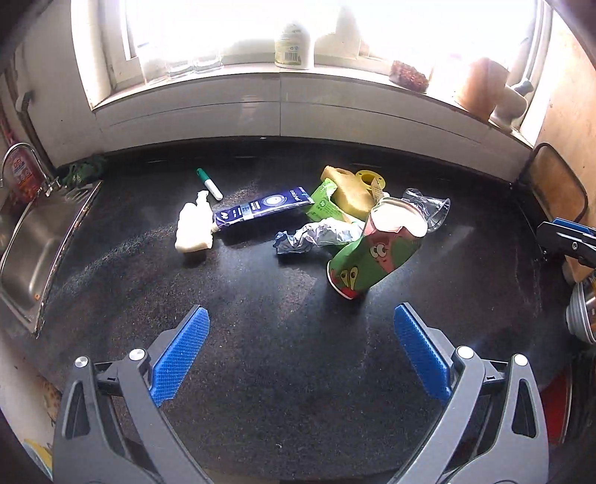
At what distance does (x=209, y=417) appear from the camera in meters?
0.183

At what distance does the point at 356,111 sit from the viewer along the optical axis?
361 millimetres

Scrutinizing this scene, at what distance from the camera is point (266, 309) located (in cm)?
26.5

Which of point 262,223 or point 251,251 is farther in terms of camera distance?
point 262,223

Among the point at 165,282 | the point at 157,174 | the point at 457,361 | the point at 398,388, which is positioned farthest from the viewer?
the point at 157,174

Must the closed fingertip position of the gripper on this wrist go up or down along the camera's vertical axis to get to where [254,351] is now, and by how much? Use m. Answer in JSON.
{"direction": "down", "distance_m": 0.089}

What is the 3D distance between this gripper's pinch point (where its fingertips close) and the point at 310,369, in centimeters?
14.4

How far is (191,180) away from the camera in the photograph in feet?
1.292

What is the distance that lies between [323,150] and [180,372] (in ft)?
1.400

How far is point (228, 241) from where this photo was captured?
0.318m

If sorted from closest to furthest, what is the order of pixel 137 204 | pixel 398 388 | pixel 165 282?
pixel 398 388 < pixel 165 282 < pixel 137 204

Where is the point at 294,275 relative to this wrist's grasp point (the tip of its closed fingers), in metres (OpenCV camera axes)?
(-0.005, 0.009, 0.163)

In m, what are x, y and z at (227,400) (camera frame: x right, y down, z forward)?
(-0.078, 0.175, 0.198)

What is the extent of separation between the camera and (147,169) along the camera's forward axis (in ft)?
1.363

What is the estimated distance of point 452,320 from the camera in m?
0.259

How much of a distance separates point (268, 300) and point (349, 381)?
0.136 meters

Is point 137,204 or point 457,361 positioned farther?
point 137,204

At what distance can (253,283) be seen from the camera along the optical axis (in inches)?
11.15

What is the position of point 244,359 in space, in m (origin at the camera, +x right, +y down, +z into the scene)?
(-0.061, 0.133, 0.228)

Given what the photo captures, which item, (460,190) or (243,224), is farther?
(460,190)

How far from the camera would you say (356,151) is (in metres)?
0.417

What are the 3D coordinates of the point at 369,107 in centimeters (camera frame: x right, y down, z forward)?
(12.7, -24.3, 35.0)

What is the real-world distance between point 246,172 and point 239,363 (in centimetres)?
32.4

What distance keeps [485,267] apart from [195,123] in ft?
2.026

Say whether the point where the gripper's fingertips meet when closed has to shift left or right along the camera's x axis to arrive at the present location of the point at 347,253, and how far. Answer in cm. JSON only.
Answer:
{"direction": "right", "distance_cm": 5.1}

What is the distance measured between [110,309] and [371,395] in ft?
1.199

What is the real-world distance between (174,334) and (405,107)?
460 mm
